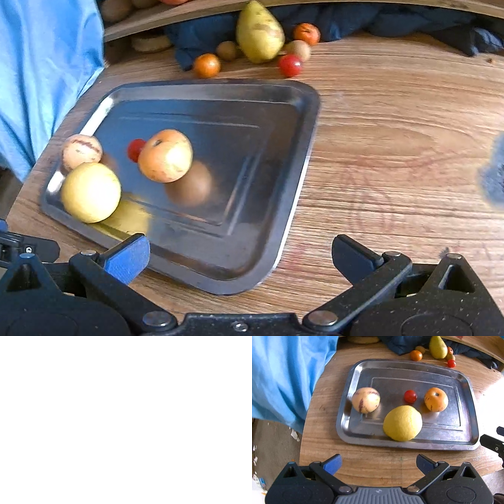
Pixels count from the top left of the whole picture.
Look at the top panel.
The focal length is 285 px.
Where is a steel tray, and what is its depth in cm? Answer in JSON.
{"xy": [290, 169], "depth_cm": 21.0}
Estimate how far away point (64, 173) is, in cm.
31.3
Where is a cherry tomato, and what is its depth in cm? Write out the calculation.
Location: (289, 64)
Endpoints: (277, 65), (302, 65)
Size in the image = 302 - 277 = 25 px
Physical size ≈ 2.6 cm
Distance = focal length · physical size / size in the image = 285 · 2.6 / 25 = 29.6 cm
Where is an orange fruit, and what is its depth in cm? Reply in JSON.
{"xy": [165, 155], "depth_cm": 22.4}
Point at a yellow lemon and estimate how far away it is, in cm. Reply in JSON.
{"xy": [90, 192], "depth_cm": 21.8}
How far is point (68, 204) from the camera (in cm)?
22.2
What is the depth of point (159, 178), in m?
0.233
